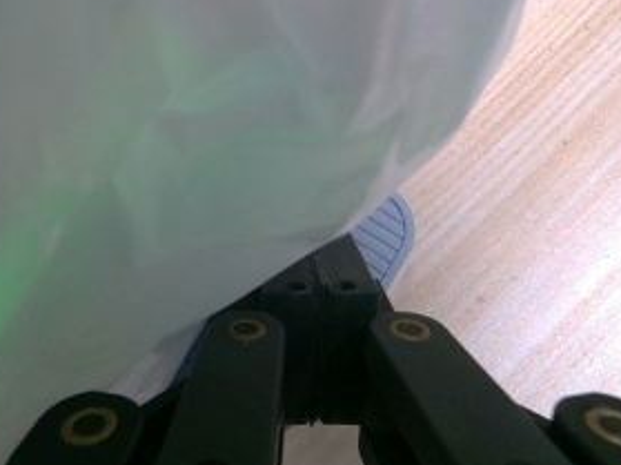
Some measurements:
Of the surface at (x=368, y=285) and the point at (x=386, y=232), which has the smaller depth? surface at (x=368, y=285)
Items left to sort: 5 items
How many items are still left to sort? There are 5 items left to sort.
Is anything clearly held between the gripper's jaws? No, nothing is clearly held.
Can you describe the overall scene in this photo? A black gripper reaches in from the bottom edge over a pale wood-grain surface. A large, whitish translucent sheet or bag with a green tint fills the upper left. A blue-grey object with a rounded end and dark lines shows partly behind the gripper.
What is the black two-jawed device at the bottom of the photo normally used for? Gripping and picking up objects.
